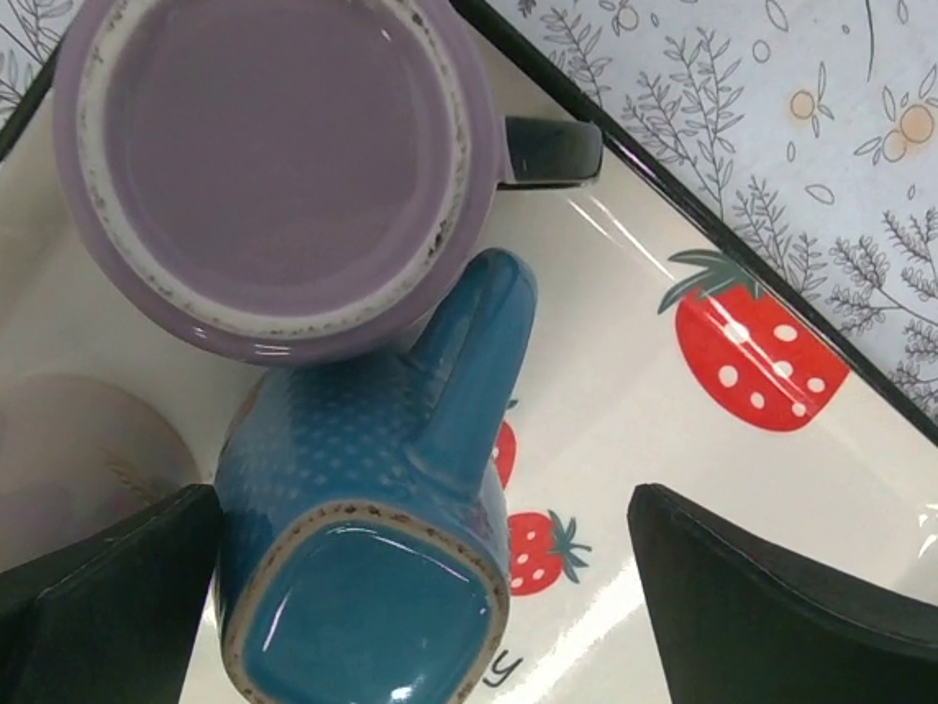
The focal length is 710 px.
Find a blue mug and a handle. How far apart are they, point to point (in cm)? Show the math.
Blue mug: pixel (361, 591), depth: about 12.6 cm
Handle: pixel (473, 345), depth: about 15.7 cm
Difference in the image plane: about 5.1 cm
Depth difference = 15.7 - 12.6 = 3.1 cm
Total distance = sqrt(difference in the image plane^2 + depth difference^2) = sqrt(5.1^2 + 3.1^2) = 6.0 cm
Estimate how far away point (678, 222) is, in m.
0.221
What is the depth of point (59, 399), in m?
0.202
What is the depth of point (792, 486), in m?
0.255
